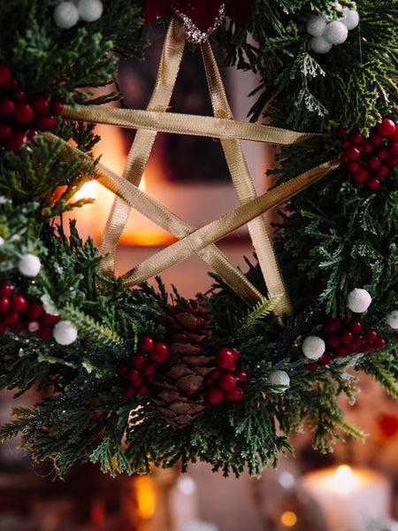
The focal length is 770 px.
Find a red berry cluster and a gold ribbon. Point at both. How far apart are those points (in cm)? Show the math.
Red berry cluster: at (346, 340), depth ≈ 54.7 cm
Gold ribbon: at (234, 165), depth ≈ 54.7 cm
Offset across the image ≈ 14.8 cm
Depth offset = 54.7 - 54.7 = 0.0 cm
Distance = √(offset across the image² + depth offset²) = √(14.8² + 0.0²) = 14.8 cm
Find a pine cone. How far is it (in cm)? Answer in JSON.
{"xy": [185, 364], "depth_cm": 52.2}
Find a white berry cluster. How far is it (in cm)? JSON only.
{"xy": [331, 29], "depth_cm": 51.2}
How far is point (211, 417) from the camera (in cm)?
55.0
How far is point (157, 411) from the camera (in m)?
0.540
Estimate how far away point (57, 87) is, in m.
0.467
